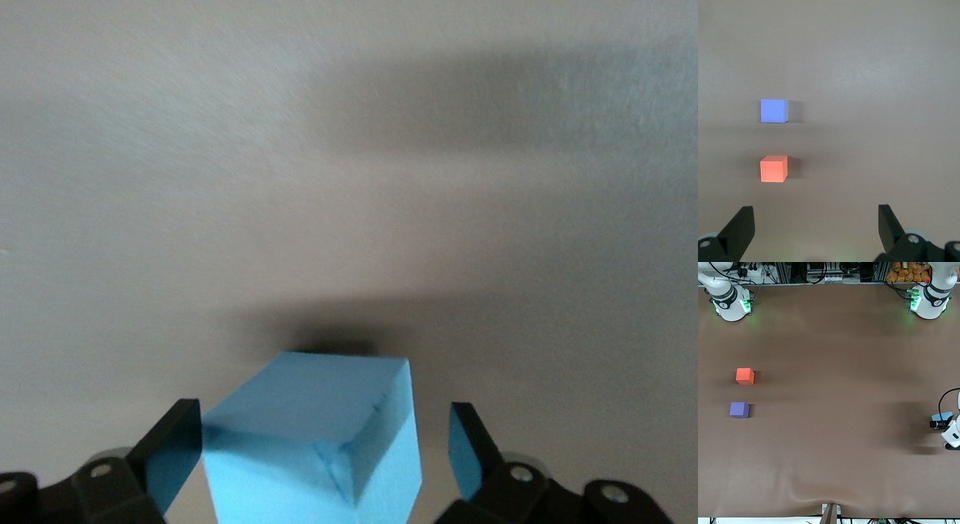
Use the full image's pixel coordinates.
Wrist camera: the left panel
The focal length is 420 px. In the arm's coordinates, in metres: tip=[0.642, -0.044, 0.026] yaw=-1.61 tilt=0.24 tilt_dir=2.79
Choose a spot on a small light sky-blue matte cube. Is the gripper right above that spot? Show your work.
Small light sky-blue matte cube: at (316, 443)
Going straight down, the gripper lands at: (325, 427)
Gap right in the image ~ 0.003 m
Gap up in the image ~ 0.022 m (measured in the arm's xy plane; from this camera angle, the point appears below the landing spot)
Image right, in the arm's axes = (cos(yaw), sin(yaw)) = (cos(-1.61), sin(-1.61)) = (-0.039, -0.999)
Image up, in the arm's axes = (-sin(yaw), cos(yaw)) = (0.999, -0.039)
Move = gap right * image right + gap up * image up = 0.003 * (-0.039, -0.999) + 0.022 * (0.999, -0.039) = (0.022, -0.004) m
New position = tip + move = (0.642, -0.044) + (0.022, -0.004) = (0.664, -0.048) m
Distance to move = sqrt(0.022**2 + (-0.004)**2) = 0.022 m
Lined up (within 0.02 m)? 0.022 >= 0.02, so no
